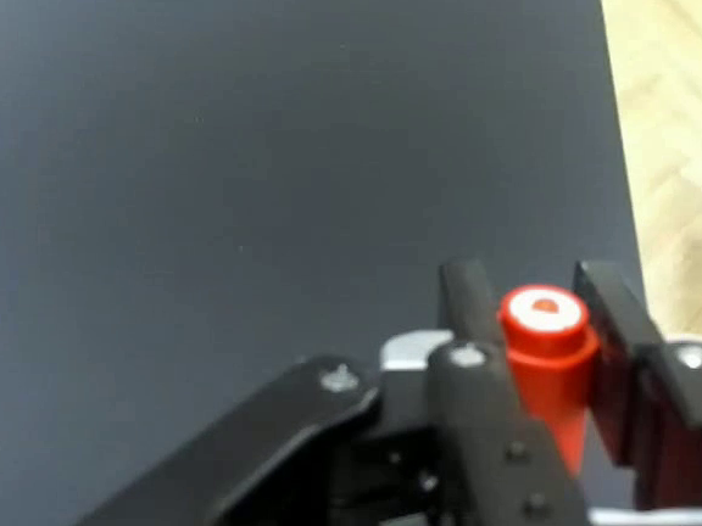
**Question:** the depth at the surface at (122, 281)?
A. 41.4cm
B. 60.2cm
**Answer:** A. 41.4cm

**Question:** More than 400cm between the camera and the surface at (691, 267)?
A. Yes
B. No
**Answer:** B. No

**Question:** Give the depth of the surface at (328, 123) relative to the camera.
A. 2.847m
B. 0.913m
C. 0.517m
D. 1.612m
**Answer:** C. 0.517m

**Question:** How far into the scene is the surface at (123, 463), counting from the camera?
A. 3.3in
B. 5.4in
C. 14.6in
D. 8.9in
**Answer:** C. 14.6in

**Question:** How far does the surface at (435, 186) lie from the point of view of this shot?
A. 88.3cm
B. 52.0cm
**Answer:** B. 52.0cm

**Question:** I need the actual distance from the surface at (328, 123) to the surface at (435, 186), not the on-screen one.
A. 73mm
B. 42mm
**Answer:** A. 73mm

